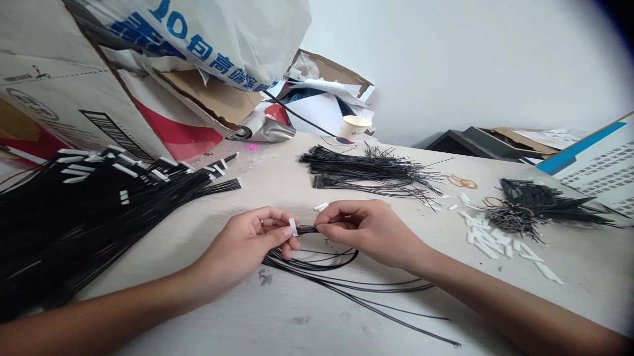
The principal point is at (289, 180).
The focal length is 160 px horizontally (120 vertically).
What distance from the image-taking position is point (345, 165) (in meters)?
0.356

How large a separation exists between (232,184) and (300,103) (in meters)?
0.527

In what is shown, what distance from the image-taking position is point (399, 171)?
35.5 cm

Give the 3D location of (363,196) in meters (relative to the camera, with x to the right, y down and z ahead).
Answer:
(0.142, 0.041, 0.304)

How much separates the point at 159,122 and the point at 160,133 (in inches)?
0.76

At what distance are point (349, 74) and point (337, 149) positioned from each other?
71.4cm

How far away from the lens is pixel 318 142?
43.6 centimetres

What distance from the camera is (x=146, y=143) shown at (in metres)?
0.236

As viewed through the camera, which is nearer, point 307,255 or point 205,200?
point 307,255

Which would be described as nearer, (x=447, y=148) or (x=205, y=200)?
(x=205, y=200)

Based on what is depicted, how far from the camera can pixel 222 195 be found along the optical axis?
26.5 cm

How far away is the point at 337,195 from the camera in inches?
11.56

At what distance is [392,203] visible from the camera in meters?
0.301

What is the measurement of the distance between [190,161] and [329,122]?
53.5cm

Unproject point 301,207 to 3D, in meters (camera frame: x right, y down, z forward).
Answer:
(0.021, 0.059, 0.263)

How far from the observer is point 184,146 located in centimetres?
26.7

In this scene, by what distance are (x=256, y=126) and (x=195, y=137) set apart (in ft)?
0.511

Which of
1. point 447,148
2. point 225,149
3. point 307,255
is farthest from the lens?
point 447,148

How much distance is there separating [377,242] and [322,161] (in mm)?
251

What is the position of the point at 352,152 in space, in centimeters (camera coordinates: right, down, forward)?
(16.6, -9.6, 42.2)

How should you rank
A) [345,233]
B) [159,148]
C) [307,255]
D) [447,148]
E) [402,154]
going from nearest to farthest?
[345,233] < [307,255] < [159,148] < [402,154] < [447,148]

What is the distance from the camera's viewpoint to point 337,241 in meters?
0.161

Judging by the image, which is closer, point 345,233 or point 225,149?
point 345,233
